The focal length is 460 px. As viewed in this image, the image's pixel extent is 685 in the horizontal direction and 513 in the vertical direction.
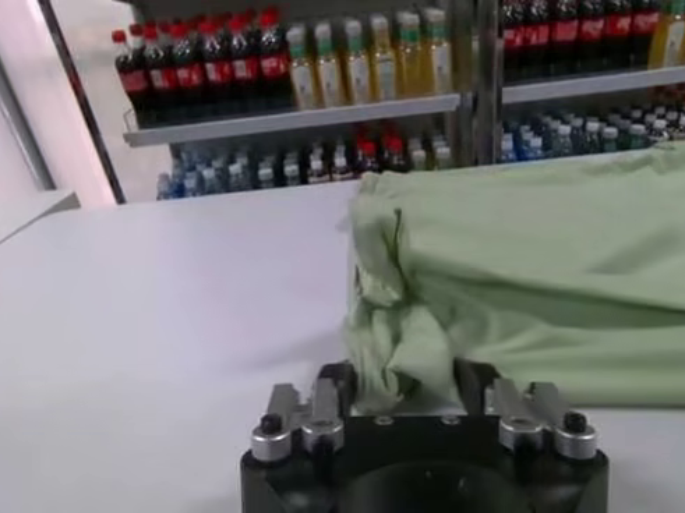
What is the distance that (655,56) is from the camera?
45.78 inches

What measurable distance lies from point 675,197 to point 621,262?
5.21 inches

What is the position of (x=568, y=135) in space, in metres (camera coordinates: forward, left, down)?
(1.230, -0.627, -0.334)

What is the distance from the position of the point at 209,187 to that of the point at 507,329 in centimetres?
116.5

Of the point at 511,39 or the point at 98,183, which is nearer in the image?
the point at 511,39

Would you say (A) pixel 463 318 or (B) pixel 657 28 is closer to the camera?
(A) pixel 463 318

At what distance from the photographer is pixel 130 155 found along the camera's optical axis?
5.542 ft

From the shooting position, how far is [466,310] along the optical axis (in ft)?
0.886

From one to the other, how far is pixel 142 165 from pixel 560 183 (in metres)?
1.600

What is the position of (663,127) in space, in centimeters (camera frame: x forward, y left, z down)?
(121.5, -89.8, -36.1)

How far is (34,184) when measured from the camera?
201.1 centimetres

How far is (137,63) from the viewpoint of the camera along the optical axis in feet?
3.897

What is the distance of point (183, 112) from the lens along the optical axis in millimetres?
1246

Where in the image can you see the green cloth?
(401, 356)

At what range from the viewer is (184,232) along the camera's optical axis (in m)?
0.414

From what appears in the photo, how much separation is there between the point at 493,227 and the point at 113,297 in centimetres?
27.5

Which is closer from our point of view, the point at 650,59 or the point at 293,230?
the point at 293,230

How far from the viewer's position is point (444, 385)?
0.226 m
